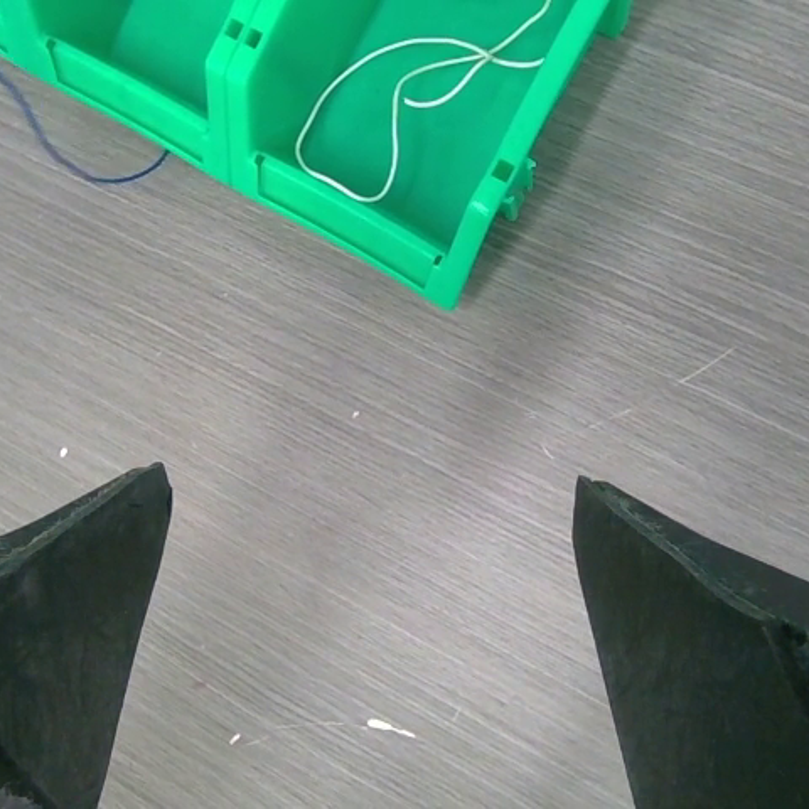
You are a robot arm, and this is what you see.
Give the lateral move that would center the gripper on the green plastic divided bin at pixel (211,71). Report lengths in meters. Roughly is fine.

left 0.07 m

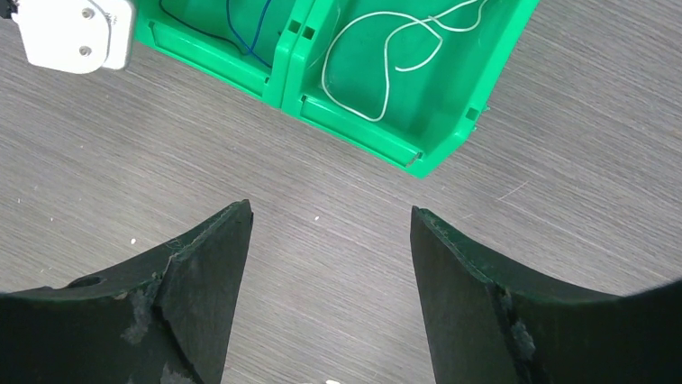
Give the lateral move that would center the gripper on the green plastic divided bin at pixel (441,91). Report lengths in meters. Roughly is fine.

right 0.08 m

